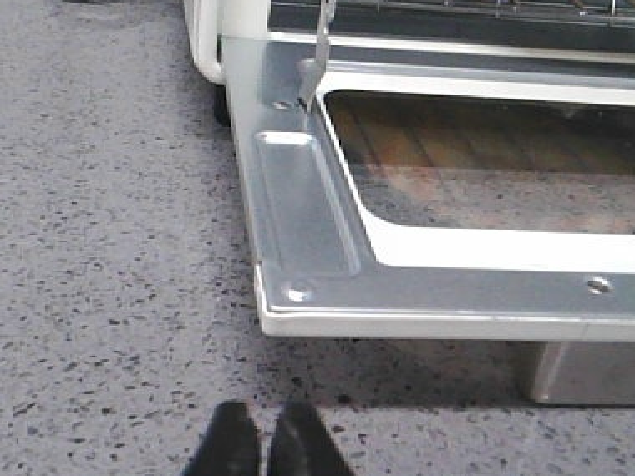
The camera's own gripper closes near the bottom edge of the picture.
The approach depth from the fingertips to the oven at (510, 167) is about 20.6 centimeters.
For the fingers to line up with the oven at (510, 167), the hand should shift 9.6 centimeters to the right.
